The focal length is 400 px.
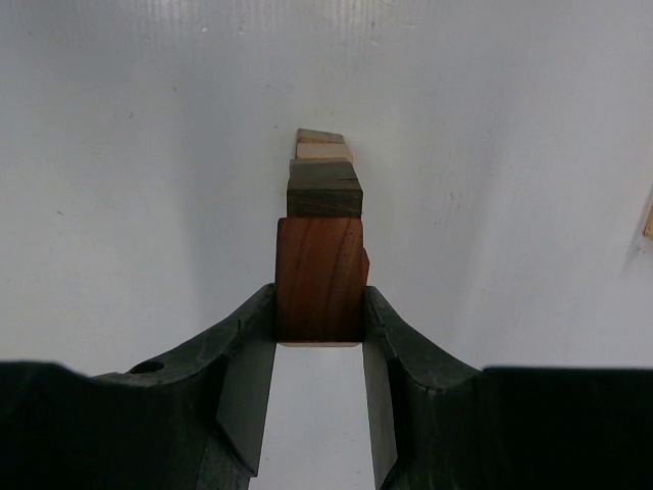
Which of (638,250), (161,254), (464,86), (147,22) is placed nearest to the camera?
(147,22)

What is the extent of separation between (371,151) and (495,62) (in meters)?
0.094

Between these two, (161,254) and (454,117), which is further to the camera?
(161,254)

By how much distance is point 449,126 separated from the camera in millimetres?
266

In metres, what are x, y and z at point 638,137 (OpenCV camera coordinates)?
(0.213, -0.074, 0.279)

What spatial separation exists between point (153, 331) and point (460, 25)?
0.313 metres

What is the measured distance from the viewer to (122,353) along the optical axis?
0.332m

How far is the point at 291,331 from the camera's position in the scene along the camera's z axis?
0.439ft

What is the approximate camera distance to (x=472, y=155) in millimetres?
277

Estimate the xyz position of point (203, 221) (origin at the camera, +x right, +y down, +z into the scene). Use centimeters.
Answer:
(-9.3, -1.5, 28.4)

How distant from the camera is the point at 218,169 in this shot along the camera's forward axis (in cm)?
26.8

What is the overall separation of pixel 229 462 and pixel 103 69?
24.3 cm

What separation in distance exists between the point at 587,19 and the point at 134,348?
40.1 centimetres

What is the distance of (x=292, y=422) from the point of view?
382 millimetres

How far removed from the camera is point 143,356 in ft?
1.098

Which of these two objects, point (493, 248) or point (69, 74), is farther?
point (493, 248)

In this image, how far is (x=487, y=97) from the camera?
26.0 cm
